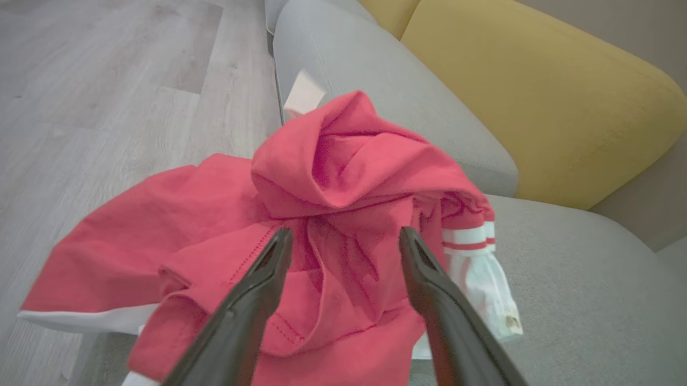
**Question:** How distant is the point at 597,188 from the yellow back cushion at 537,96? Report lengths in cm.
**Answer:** 28.9

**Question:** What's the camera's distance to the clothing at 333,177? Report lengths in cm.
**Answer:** 16.4

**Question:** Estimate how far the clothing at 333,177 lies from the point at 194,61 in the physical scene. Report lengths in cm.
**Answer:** 130.5

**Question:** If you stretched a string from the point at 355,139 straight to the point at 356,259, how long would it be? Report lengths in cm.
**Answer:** 7.4

